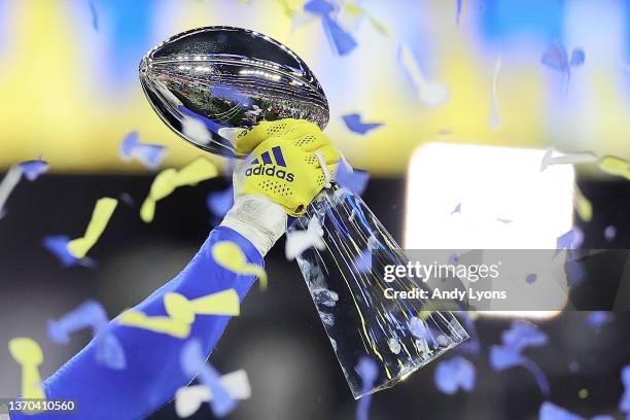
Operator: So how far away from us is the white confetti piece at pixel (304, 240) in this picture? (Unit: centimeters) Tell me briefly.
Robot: Estimated at 156cm.
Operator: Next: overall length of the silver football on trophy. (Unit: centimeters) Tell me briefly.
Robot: Somewhere around 24cm.
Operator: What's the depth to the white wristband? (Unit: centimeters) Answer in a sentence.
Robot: It's about 133cm away.
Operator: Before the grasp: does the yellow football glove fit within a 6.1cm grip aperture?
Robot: No
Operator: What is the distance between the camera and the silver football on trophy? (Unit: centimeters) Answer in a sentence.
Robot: That's 141cm.
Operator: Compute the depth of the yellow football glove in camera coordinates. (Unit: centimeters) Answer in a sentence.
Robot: The camera is 134cm from the yellow football glove.
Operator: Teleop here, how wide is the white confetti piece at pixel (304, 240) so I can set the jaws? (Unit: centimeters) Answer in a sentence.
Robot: That'd be about 4cm.
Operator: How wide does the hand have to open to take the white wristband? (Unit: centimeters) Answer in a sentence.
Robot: I'd estimate 7cm.
